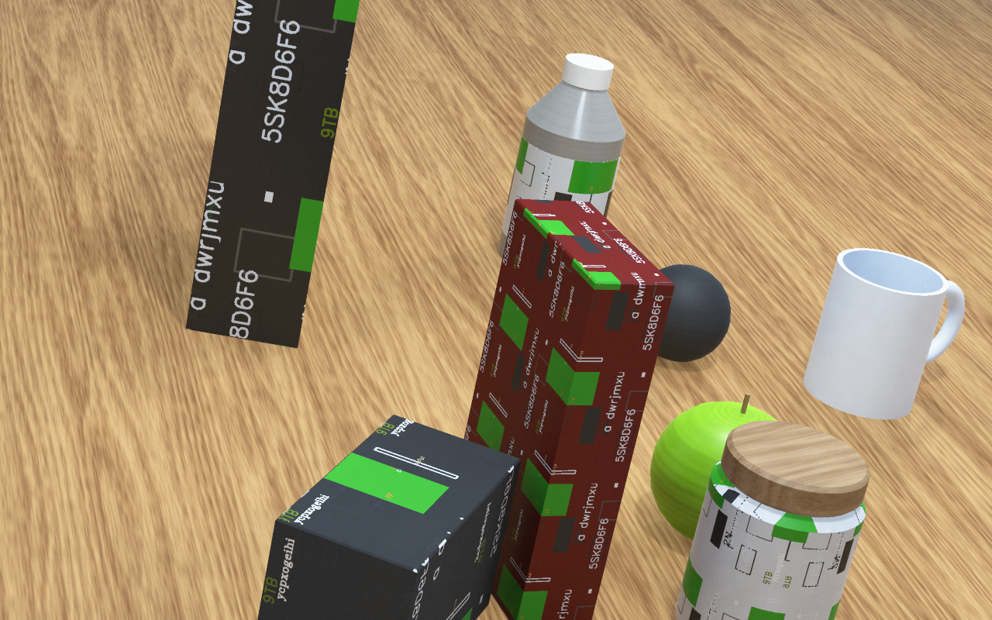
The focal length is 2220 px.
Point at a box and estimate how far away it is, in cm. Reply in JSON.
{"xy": [565, 397], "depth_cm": 94.4}
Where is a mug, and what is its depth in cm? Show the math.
Pixel: (880, 332)
Opposite edges: (864, 417), (908, 258)
Size in pixels = sqrt((908 - 864)**2 + (417 - 258)**2) = 165 px
True size ~ 10.1 cm
Distance from the camera = focal length * true size / size in pixels = 2220 * 10.1 / 165 = 135.9 cm
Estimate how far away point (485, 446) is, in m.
0.975
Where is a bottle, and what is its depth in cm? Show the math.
Pixel: (570, 142)
Opposite edges: (518, 150), (617, 171)
Size in pixels = sqrt((617 - 518)**2 + (171 - 150)**2) = 101 px
True size ~ 6.2 cm
Distance from the camera = focal length * true size / size in pixels = 2220 * 6.2 / 101 = 136.3 cm
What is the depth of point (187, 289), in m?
1.254
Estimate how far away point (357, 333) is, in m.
1.244
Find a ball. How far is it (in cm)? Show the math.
Pixel: (694, 314)
Opposite edges: (693, 359), (695, 266)
Size in pixels = sqrt((695 - 693)**2 + (359 - 266)**2) = 93 px
True size ~ 5.3 cm
Distance from the camera = focal length * true size / size in pixels = 2220 * 5.3 / 93 = 126.5 cm
